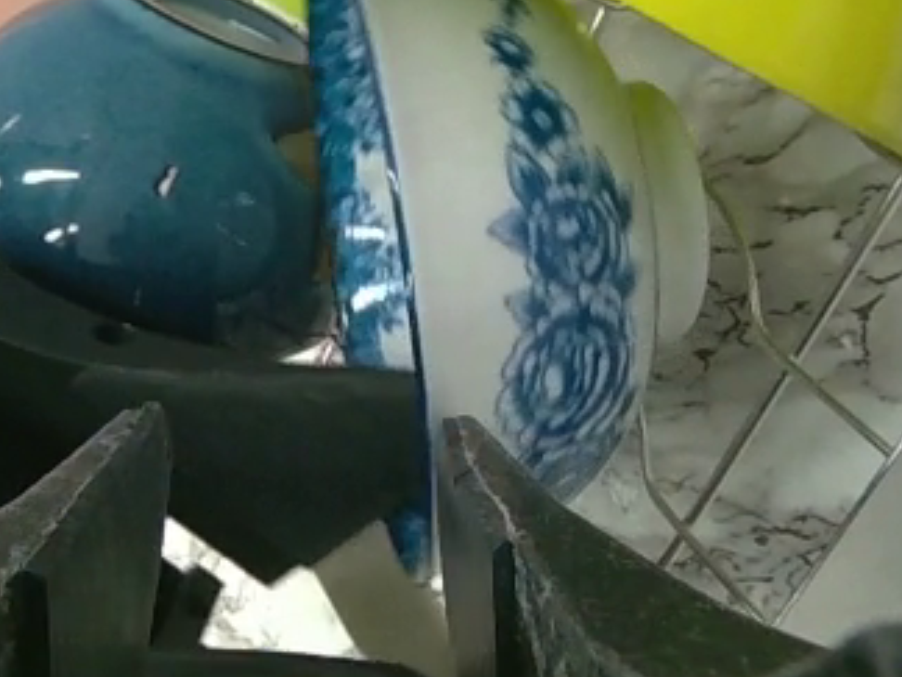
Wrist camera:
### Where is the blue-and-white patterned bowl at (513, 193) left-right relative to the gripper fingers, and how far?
right 3.4 centimeters

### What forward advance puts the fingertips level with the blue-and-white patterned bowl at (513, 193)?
4.5 centimeters

